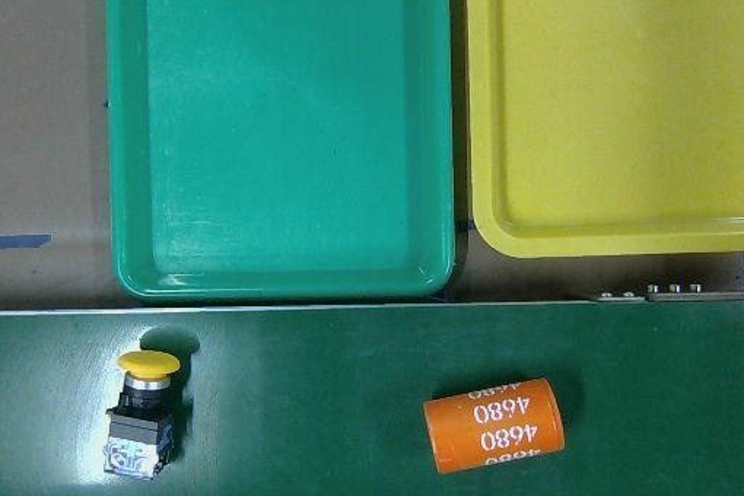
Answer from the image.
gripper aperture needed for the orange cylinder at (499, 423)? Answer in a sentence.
The orange cylinder at (499, 423) measures 4.6 centimetres across.
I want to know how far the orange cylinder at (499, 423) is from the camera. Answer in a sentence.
The orange cylinder at (499, 423) sits 43.0 centimetres from the camera.
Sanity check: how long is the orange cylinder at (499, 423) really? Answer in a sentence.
Along its longest axis, the orange cylinder at (499, 423) measures 8.3 centimetres.
